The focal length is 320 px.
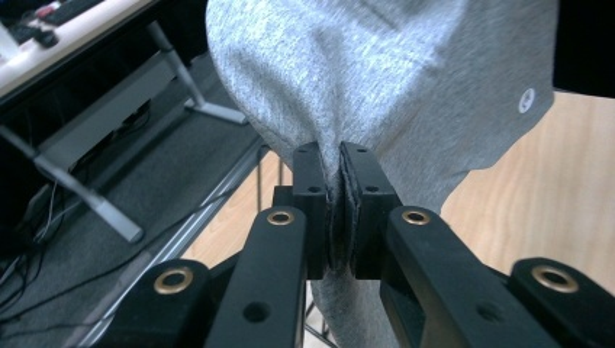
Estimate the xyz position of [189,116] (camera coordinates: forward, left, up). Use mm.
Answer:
(1901, 716, 349)

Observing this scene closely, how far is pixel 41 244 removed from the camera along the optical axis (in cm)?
150.3

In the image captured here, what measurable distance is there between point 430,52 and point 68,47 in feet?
3.619

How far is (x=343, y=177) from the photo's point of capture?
103 mm

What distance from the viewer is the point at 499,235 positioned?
369mm

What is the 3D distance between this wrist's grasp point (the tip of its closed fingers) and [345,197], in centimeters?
1.4

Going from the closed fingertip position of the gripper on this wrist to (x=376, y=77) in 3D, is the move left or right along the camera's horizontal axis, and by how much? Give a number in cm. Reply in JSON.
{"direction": "right", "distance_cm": 2.0}

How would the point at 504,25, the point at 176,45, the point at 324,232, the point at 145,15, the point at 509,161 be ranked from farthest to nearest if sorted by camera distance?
the point at 176,45 → the point at 145,15 → the point at 509,161 → the point at 504,25 → the point at 324,232

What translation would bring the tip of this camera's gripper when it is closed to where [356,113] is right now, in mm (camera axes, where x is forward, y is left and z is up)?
(13, -9, 26)

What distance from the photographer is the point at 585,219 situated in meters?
0.358

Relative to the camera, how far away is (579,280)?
5.6 centimetres

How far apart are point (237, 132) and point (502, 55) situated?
159.8 centimetres

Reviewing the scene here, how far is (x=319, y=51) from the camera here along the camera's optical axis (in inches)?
4.88

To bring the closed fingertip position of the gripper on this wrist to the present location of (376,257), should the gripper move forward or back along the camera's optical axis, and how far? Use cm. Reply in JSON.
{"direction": "back", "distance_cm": 2.5}

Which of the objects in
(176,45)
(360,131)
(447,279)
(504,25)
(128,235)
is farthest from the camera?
(176,45)

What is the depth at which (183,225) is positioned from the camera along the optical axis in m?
1.373

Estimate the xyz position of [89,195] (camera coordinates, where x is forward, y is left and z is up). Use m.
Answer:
(1.482, 1.036, -0.098)

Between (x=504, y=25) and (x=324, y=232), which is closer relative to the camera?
(x=324, y=232)

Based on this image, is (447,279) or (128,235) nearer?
(447,279)

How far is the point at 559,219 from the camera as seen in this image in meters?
0.364

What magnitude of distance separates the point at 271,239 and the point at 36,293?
1.765 metres

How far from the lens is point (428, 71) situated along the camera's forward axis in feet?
0.490

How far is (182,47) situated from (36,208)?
4.193 ft

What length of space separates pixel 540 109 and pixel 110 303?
146.5cm

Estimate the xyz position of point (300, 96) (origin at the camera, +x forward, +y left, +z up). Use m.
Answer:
(0.111, 0.002, 0.028)

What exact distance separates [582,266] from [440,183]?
27.1 cm

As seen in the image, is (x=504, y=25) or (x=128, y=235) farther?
(x=128, y=235)
